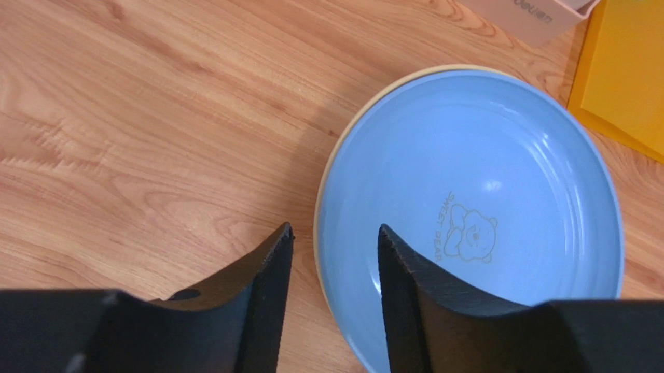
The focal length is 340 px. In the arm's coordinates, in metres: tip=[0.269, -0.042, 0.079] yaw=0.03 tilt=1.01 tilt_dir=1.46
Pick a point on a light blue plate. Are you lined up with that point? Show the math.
Light blue plate: pixel (469, 166)
Going straight down, the gripper lands at: (323, 232)
Gap right in the image ~ 0.098 m
Gap up in the image ~ 0.043 m
Image right, in the arm's axes = (cos(yaw), sin(yaw)) = (cos(0.03), sin(0.03)) = (1.000, 0.030)
Image up, in the arm's axes = (-sin(yaw), cos(yaw)) = (-0.030, 1.000)
Move = gap right * image right + gap up * image up = 0.098 * (1.000, 0.030) + 0.043 * (-0.030, 1.000) = (0.097, 0.046) m
New position = tip + move = (0.269, -0.042) + (0.097, 0.046) = (0.366, 0.004) m
Distance to move = sqrt(0.097**2 + 0.046**2) = 0.107 m
Lined up (within 0.02 m)? 0.107 >= 0.02, so no
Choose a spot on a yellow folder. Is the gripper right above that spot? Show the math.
Yellow folder: pixel (616, 97)
Going straight down, the gripper lands at: (323, 232)
Gap right in the image ~ 0.238 m
Gap up in the image ~ 0.107 m
Image right, in the arm's axes = (cos(yaw), sin(yaw)) = (cos(0.03), sin(0.03)) = (1.000, 0.030)
Image up, in the arm's axes = (-sin(yaw), cos(yaw)) = (-0.030, 1.000)
Move = gap right * image right + gap up * image up = 0.238 * (1.000, 0.030) + 0.107 * (-0.030, 1.000) = (0.235, 0.114) m
New position = tip + move = (0.269, -0.042) + (0.235, 0.114) = (0.504, 0.072) m
Distance to move = sqrt(0.235**2 + 0.114**2) = 0.261 m
Lined up (within 0.02 m)? 0.261 >= 0.02, so no
